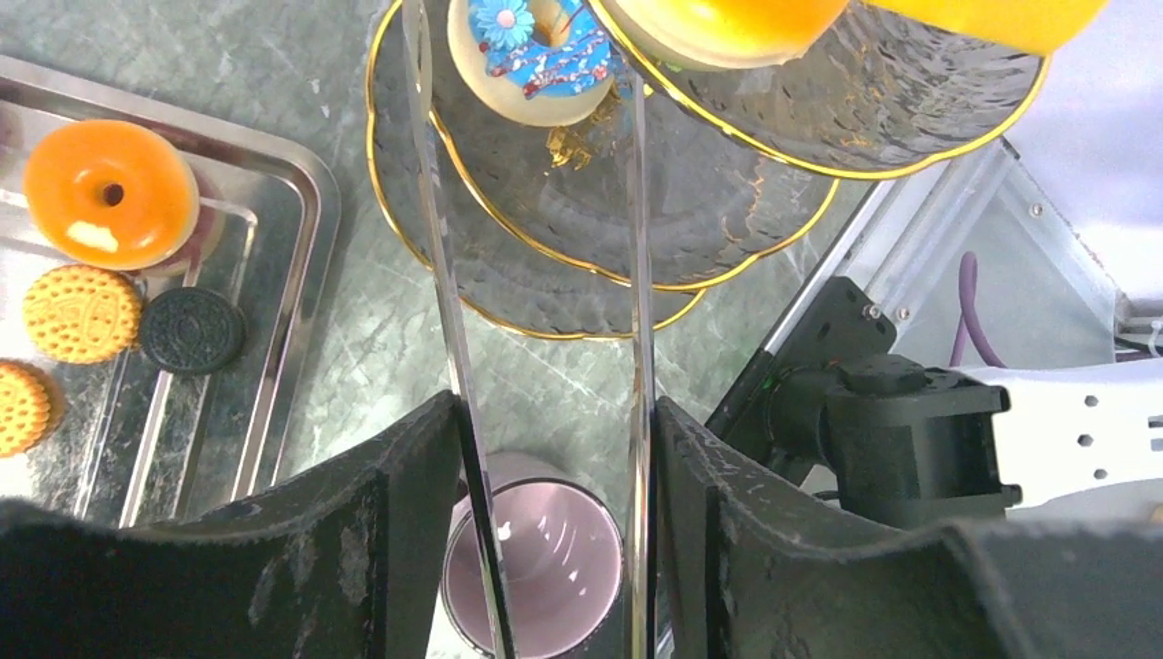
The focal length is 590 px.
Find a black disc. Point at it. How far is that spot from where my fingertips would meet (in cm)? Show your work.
Where the fingertips would meet: at (555, 403), depth ~ 14.9 cm
Black disc: at (191, 332), depth ~ 30.0 cm
Ahead = object depth - fingertip depth = 30.0 - 14.9 = 15.1 cm
Right of the fingertips ~ -19.3 cm
Down from the fingertips ~ -1.8 cm
Straight-line distance = sqrt(ahead**2 + right**2 + down**2) = sqrt(15.1**2 + (-19.3)**2 + (-1.8)**2) = 24.6 cm
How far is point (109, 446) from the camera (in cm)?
30.1
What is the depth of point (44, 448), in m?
0.294
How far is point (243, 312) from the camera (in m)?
0.320
